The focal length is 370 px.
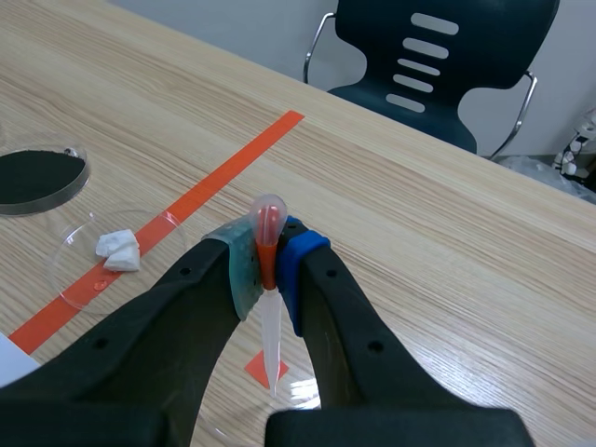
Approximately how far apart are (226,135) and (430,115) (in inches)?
28.86

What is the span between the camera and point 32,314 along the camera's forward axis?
0.753ft

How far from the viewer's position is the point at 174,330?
0.251 ft

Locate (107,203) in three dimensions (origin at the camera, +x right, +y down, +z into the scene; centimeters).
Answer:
(-15.9, -1.5, 29.4)

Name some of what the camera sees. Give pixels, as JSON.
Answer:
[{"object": "pipette", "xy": [271, 308]}]

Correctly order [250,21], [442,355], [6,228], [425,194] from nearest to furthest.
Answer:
[442,355]
[6,228]
[425,194]
[250,21]

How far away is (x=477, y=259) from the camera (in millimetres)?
303

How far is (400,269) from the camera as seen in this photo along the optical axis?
287 mm

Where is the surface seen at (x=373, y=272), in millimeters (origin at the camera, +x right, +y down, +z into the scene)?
(54, 39, 282)

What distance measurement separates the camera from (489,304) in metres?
0.276

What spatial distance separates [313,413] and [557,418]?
0.265m

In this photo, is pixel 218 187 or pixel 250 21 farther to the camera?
pixel 250 21

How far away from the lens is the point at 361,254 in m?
0.292

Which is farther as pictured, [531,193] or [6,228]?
[531,193]

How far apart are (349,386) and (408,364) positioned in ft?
0.035

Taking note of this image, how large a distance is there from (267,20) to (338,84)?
0.848ft

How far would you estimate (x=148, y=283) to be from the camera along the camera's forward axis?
9.96 inches

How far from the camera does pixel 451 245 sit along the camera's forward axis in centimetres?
30.9
